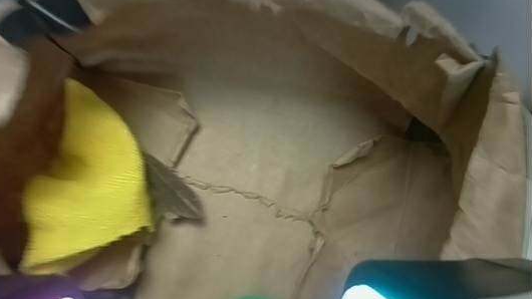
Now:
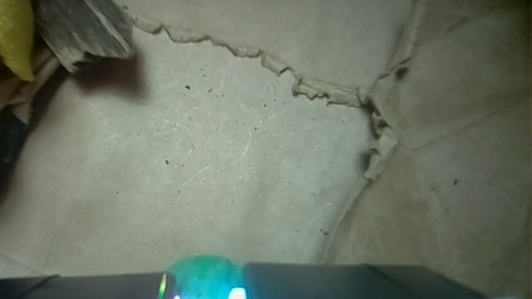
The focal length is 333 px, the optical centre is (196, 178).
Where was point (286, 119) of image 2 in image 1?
[274, 230]
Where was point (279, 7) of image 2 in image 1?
[265, 170]
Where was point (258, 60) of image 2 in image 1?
[257, 200]
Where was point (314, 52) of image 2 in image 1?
[284, 194]
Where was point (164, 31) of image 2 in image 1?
[209, 188]
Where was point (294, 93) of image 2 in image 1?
[276, 216]
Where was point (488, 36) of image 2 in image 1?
[370, 181]
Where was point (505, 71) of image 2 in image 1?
[380, 198]
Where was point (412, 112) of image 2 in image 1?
[332, 224]
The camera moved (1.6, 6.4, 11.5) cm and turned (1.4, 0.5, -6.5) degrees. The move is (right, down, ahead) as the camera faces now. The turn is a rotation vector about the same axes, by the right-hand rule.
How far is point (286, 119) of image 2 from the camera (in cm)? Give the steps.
Match in image 1: (274, 230)
Lens distortion: small
Without the rotation = (274, 230) rotated by (-1.4, -0.5, 6.5) degrees = (264, 247)
Disparity in y = 247 − 119 = 128 px
Pixels from centre = 247 − 178 = 69 px
Depth = (focal length × move down − pixels from centre × move ahead) ÷ disparity = (333 × 6.4 − 69 × 11.5) ÷ 128 = (2131.2 − 793.5) ÷ 128 = 1337.7 ÷ 128 = 10.5 cm
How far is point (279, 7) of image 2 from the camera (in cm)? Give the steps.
Match in image 1: (265, 170)
Lens distortion: small
Without the rotation = (265, 170) rotated by (-1.4, -0.5, 6.5) degrees = (262, 186)
Disparity in y = 186 − 7 = 179 px
Pixels from centre = 186 − 178 = 8 px
Depth = (focal length × move down − pixels from centre × move ahead) ÷ disparity = (333 × 6.4 − 8 × 11.5) ÷ 179 = (2131.2 − 92) ÷ 179 = 2039.2 ÷ 179 = 11.4 cm
